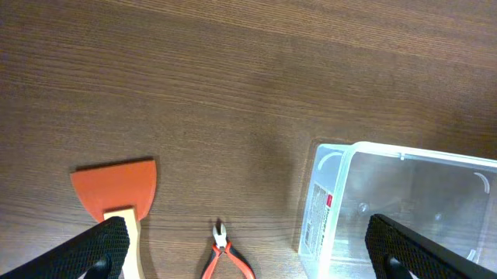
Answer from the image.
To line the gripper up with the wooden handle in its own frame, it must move 20.1cm down.
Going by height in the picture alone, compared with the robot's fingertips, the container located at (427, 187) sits higher.
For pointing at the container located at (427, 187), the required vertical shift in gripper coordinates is down.
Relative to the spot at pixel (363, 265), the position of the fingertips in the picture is higher.
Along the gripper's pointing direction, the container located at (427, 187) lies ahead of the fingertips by 22.8cm.
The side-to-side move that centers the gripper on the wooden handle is 14.2cm to the left.
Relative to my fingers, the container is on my right.
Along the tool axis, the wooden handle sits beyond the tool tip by 13.4cm.
